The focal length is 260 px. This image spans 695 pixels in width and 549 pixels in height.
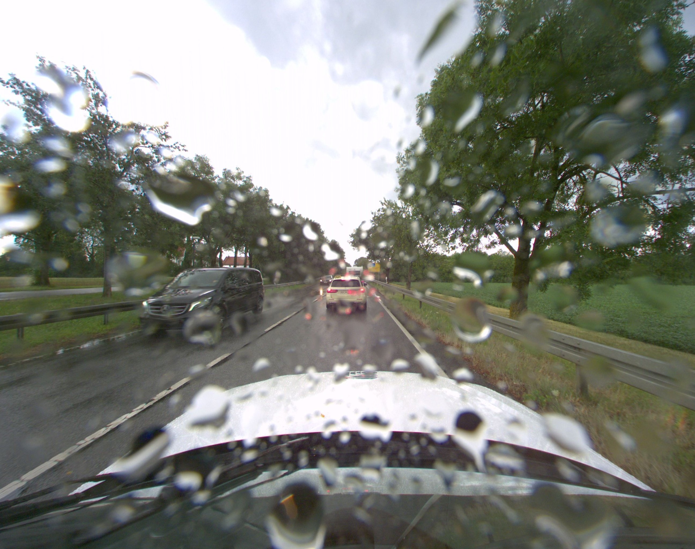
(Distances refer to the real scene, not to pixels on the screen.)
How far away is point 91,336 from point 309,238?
3050 cm

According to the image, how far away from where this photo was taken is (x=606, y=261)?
500 cm

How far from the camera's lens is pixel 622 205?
509cm

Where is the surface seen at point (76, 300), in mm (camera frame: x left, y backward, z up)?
(15214, -14351, -1529)

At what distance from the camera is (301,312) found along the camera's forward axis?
10703mm

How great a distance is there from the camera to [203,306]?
7511 millimetres

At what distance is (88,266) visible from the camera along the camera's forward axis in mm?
54922

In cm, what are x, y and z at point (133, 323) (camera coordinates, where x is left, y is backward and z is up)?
(709, -843, -161)

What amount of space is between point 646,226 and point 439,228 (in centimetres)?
1033

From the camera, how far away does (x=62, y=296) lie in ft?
51.5

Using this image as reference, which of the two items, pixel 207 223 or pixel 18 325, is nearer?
pixel 18 325

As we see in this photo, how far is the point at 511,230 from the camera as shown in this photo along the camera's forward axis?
29.5 ft

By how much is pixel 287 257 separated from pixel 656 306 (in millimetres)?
37483

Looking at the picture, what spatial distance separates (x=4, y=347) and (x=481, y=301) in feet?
89.5

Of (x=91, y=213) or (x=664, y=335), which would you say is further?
(x=91, y=213)

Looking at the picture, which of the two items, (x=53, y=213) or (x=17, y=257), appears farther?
(x=17, y=257)

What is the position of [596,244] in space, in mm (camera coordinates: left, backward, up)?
(-5014, -5336, 580)

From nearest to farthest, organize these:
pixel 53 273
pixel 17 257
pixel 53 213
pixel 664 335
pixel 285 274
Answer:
pixel 664 335 → pixel 53 213 → pixel 53 273 → pixel 285 274 → pixel 17 257

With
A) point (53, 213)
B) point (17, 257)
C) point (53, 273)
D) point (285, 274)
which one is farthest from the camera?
point (17, 257)

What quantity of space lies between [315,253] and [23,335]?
139ft

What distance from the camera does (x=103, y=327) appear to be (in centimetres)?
752

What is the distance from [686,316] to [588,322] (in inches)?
306

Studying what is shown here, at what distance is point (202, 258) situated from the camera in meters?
58.7
